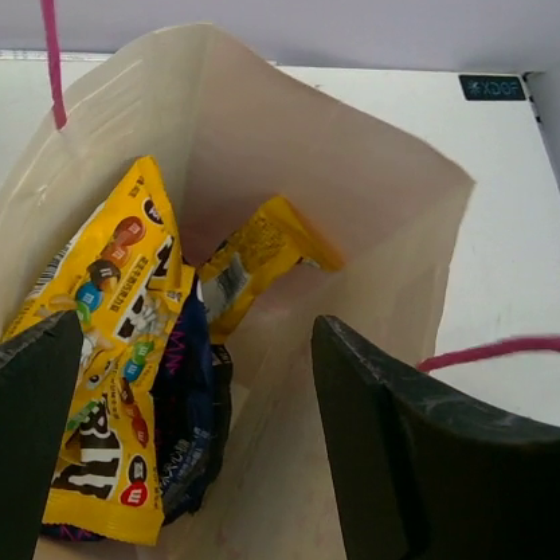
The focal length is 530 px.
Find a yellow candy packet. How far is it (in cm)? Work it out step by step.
Position in the image: (120, 271)
Edge pixels: (71, 524), (113, 189)
Size in pixels = sqrt((113 - 71)^2 + (524 - 189)^2) = 338 px
True size: about 13.8 cm
Distance from the camera = focal length * true size / size in pixels = 530 * 13.8 / 338 = 21.6 cm
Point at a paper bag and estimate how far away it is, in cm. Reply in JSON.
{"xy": [239, 134], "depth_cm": 23.4}
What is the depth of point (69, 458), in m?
0.212
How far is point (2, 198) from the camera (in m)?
0.169
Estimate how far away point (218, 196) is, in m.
0.288
